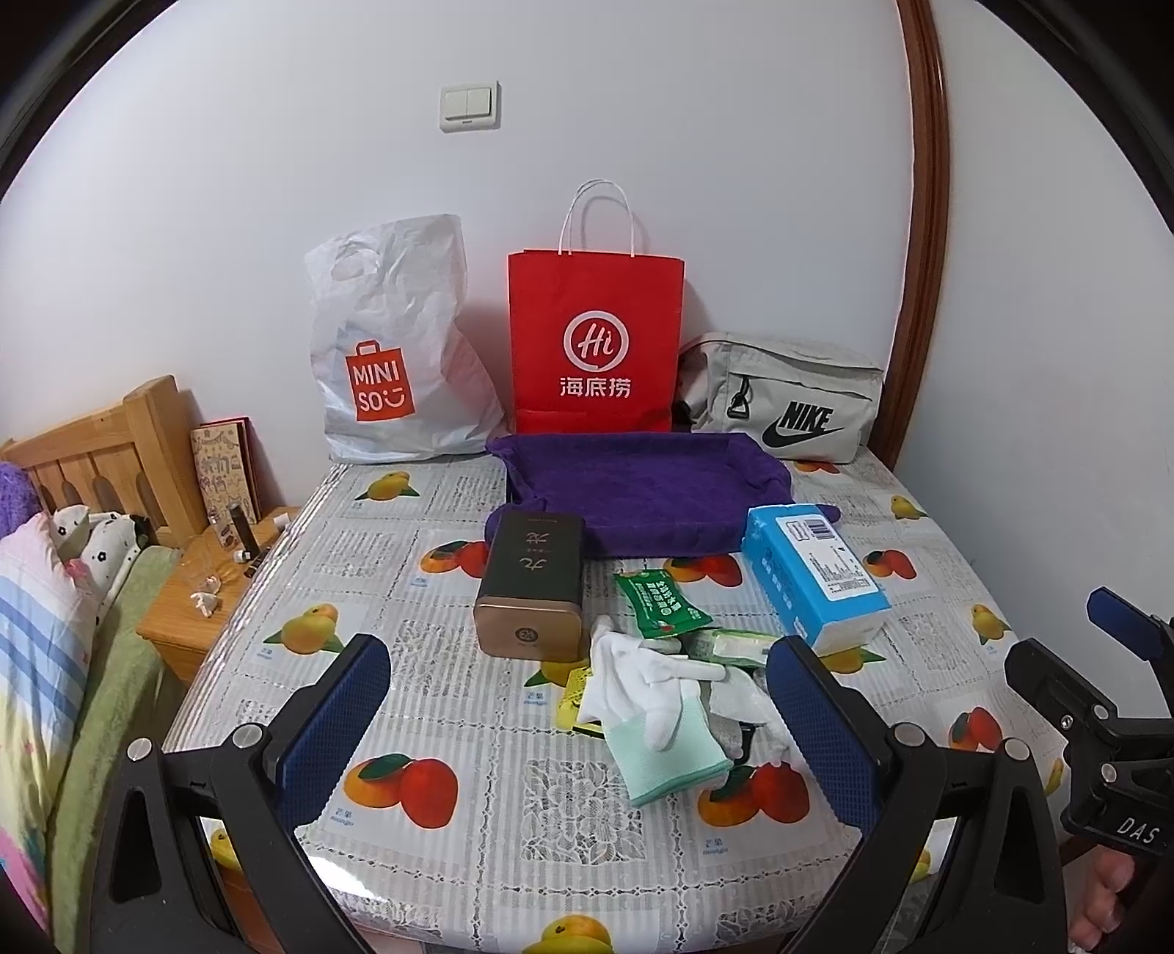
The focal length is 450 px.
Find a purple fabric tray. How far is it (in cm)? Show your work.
Position in the image: (650, 494)
Endpoints: (508, 495), (790, 495)
Span in the image = 790 - 508 = 282 px
True span ~ 34.4 cm
Distance from the camera = focal length * true span / span in the image = 450 * 34.4 / 282 = 54.9 cm
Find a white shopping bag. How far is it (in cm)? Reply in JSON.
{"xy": [405, 385], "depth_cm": 50.7}
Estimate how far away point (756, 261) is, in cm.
61.9
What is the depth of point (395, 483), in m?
0.557
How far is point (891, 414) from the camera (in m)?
0.743
